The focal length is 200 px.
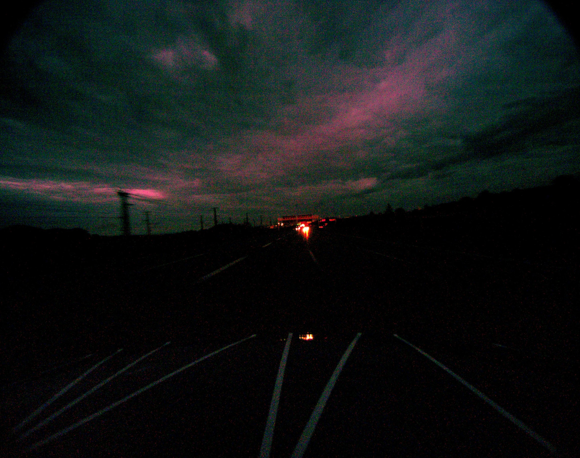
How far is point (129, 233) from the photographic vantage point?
4073 centimetres

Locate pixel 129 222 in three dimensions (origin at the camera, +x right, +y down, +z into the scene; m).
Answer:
(-32.48, -1.68, 40.91)

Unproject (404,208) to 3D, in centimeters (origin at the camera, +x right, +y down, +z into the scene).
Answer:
(4015, -790, 7237)

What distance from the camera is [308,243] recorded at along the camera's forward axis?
21786 mm

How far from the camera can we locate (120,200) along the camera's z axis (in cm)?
3992

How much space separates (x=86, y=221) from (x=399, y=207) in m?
85.1

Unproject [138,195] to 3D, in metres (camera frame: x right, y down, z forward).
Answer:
(-31.45, -7.35, 41.99)

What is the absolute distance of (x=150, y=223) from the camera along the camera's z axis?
7756cm

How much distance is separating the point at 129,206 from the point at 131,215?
1.83 metres

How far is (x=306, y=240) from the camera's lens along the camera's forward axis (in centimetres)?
2541

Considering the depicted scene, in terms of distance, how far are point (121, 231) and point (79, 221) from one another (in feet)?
20.9

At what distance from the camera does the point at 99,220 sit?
40.3 metres

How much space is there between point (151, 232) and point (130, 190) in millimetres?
43353

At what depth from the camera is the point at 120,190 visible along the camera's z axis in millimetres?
39812

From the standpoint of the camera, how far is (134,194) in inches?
1626

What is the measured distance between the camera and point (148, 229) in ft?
253
